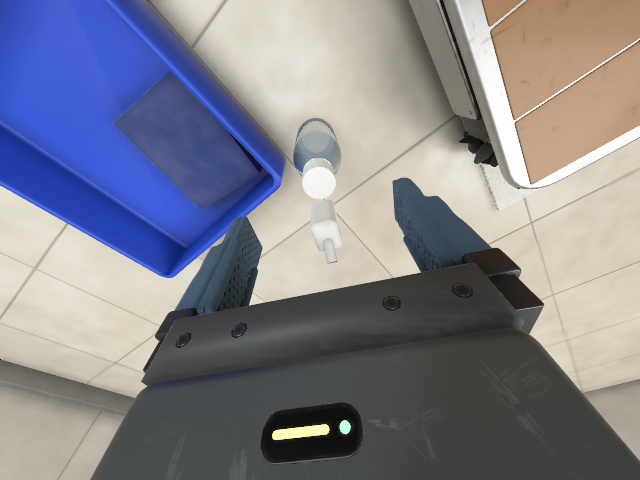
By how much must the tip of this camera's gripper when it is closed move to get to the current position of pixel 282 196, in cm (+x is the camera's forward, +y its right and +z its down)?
(27.1, -7.1, -6.6)

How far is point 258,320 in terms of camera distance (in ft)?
0.22

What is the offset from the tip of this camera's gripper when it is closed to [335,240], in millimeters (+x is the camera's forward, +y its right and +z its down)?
(12, 10, 16)

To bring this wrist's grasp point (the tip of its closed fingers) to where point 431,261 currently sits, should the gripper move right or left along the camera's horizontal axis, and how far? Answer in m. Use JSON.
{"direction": "right", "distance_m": 0.047}

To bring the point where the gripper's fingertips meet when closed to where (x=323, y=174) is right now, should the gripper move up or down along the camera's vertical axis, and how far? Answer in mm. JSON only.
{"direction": "up", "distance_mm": 44}

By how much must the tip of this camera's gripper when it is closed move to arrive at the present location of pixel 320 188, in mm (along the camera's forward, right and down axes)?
(62, -1, -33)

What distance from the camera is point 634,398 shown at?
937 millimetres

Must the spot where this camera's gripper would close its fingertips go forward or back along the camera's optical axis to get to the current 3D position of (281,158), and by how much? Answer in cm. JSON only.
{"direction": "forward", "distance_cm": 20.2}

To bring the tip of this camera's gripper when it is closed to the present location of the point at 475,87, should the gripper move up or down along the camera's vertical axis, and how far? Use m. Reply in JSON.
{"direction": "up", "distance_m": 0.132}

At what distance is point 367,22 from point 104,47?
33.6cm

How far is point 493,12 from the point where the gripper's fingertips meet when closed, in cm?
22.1

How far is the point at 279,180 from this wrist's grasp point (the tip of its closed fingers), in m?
0.18

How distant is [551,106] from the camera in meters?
0.23

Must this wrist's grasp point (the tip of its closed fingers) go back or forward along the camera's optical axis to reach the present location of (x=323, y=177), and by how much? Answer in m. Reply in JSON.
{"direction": "forward", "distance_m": 0.056}

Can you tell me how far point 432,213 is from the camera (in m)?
0.10

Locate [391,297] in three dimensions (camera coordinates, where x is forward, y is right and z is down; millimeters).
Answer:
(61, 19, 15)

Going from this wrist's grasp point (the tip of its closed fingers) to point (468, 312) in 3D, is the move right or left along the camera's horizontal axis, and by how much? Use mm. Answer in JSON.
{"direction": "right", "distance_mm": 33}

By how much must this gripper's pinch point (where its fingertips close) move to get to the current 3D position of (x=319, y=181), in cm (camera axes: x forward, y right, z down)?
(5.8, -0.2, -3.9)

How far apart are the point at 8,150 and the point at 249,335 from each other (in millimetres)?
526

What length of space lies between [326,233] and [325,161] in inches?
3.72
